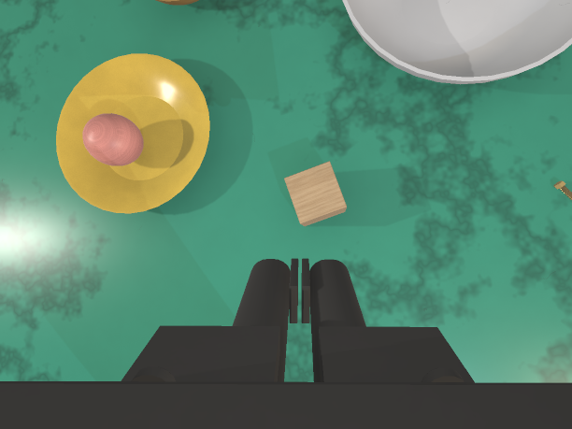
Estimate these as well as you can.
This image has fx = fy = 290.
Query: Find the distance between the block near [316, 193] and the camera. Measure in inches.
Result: 8.3 in
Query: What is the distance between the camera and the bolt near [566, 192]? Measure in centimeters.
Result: 21.0 cm
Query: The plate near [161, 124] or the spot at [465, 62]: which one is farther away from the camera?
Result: The plate near [161, 124]
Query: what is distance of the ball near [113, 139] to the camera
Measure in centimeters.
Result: 23.6 cm
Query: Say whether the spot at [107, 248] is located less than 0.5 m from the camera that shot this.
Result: Yes
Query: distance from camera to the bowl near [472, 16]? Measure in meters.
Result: 0.236 m
